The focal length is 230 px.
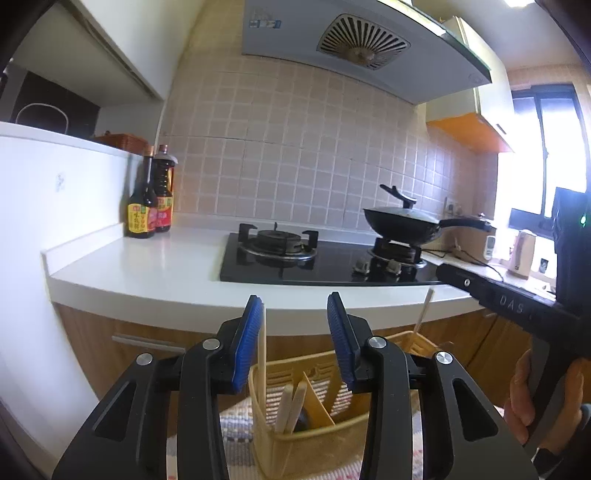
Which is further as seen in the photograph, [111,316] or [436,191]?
[436,191]

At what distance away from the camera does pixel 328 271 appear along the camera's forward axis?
50.5 cm

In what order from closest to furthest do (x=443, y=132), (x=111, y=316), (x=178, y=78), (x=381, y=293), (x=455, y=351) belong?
(x=111, y=316) < (x=381, y=293) < (x=455, y=351) < (x=178, y=78) < (x=443, y=132)

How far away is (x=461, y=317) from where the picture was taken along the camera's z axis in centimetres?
47.7

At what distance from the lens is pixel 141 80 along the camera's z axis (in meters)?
0.449

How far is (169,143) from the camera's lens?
71.6cm

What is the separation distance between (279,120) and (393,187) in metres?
0.506

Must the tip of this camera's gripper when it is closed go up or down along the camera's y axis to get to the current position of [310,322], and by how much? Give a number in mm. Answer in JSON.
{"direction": "down", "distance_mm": 84}

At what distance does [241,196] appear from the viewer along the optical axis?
2.749 feet

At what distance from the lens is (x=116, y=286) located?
0.273 metres

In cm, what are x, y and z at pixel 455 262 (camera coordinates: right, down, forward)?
(72.0, 8.0, 83.8)

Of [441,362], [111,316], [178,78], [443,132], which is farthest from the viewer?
[443,132]

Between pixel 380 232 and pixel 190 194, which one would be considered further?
pixel 190 194

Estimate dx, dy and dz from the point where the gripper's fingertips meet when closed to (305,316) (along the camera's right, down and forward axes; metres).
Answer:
(0.015, 0.074, 0.202)

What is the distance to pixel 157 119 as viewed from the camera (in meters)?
0.655

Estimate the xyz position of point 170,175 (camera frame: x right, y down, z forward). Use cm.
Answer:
(-41.9, -23.4, 65.4)

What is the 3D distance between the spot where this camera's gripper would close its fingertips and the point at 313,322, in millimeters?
226

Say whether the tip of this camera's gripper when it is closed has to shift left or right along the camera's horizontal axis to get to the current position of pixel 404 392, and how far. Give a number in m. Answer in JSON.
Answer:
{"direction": "right", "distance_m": 0.034}

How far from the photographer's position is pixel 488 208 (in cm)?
103.5

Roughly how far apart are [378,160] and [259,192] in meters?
0.553

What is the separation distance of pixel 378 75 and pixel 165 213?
1.044 metres

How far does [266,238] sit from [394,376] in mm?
552

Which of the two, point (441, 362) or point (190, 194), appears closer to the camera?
point (441, 362)

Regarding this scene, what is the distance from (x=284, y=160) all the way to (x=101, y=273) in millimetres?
733

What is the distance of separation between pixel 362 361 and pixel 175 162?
2.684ft

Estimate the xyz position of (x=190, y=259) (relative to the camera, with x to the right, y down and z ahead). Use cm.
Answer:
(-23.0, 3.2, 45.7)

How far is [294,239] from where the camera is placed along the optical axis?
2.048ft
